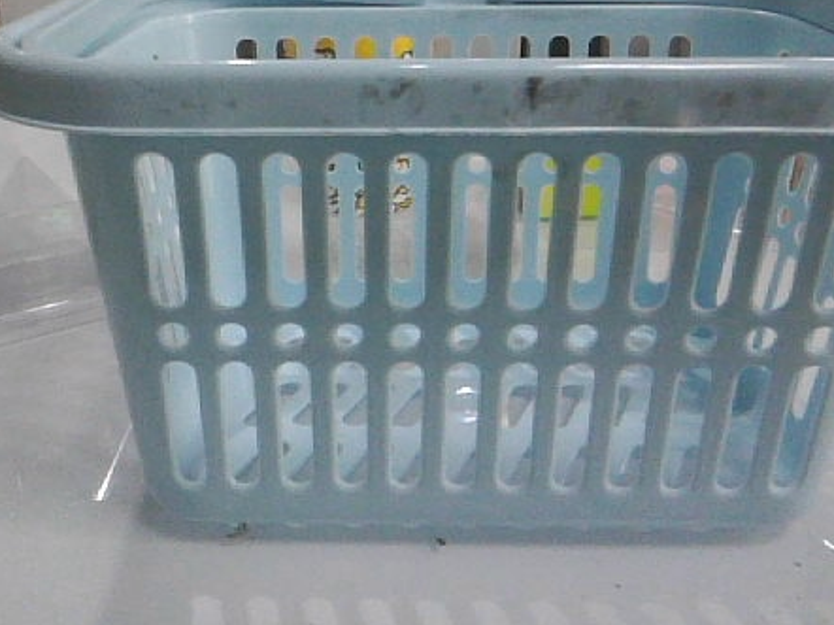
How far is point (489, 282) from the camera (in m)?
0.293
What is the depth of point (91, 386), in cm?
44.9
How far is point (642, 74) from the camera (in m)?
0.244
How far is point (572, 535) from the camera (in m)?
0.349
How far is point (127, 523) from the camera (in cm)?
35.8
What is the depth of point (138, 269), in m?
0.295
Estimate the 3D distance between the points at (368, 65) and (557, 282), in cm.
9.4
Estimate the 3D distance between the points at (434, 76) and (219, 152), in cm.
7.0
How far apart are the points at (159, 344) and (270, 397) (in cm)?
4.1
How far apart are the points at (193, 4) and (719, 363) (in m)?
0.295
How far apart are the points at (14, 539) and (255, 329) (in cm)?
13.5
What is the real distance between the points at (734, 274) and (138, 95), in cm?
18.7
